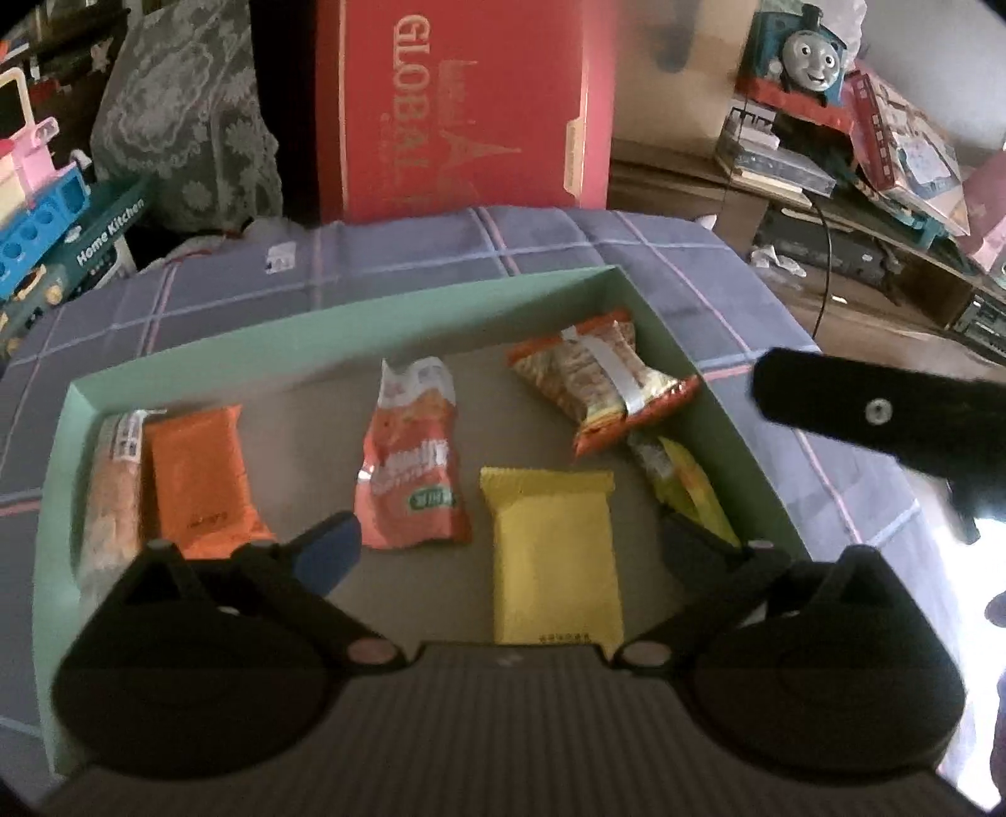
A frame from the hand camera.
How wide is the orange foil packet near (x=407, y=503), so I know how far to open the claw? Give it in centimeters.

Around 5.1 centimeters, I'd say.

